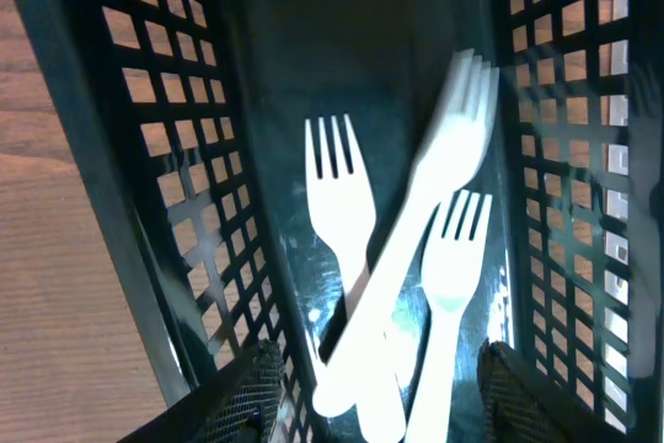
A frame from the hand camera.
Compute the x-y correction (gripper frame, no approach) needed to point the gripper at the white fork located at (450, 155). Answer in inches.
Right: 1.2in, up: 1.1in
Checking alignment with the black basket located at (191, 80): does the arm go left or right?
Left
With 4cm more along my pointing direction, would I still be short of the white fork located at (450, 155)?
Yes
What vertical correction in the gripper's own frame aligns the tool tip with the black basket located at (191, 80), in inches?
Up: 2.3in
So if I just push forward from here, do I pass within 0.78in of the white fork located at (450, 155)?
No
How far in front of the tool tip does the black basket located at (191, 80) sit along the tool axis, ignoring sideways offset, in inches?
Approximately 2.0in
